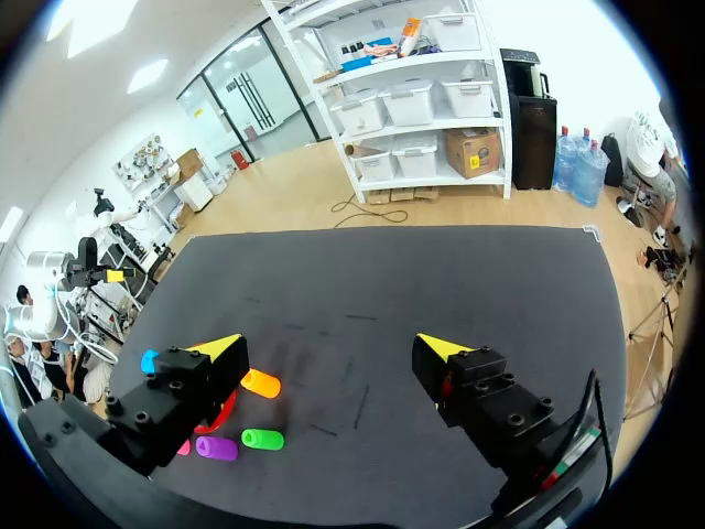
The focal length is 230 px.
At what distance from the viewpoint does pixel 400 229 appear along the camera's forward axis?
40.6 cm

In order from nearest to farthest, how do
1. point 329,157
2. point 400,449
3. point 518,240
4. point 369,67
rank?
point 400,449 → point 518,240 → point 369,67 → point 329,157

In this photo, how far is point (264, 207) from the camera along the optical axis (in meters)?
2.439

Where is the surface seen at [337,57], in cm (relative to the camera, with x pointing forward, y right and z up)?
(134.5, -1.0, 158.8)

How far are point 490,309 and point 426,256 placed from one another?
0.133 meters

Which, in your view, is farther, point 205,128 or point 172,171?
point 205,128

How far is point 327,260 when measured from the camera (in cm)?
42.3

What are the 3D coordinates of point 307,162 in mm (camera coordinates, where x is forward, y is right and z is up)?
(2900, -411, 1261)

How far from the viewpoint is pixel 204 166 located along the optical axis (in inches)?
164.21

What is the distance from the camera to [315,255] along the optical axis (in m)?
0.446

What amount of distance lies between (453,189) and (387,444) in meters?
1.650

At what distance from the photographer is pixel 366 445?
0.654 feet

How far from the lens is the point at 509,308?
0.240m

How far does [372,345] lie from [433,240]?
0.642ft

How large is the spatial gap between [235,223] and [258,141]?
2.464 meters

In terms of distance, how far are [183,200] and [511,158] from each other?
5.020 meters

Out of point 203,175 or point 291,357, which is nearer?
point 291,357

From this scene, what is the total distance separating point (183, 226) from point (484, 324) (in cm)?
465.0

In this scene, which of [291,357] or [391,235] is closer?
[291,357]

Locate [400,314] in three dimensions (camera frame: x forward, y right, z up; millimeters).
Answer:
(302, 83, -77)

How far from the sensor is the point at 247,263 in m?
0.516

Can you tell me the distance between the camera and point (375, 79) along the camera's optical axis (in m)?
1.281

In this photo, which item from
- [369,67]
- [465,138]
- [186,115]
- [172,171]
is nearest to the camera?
[369,67]
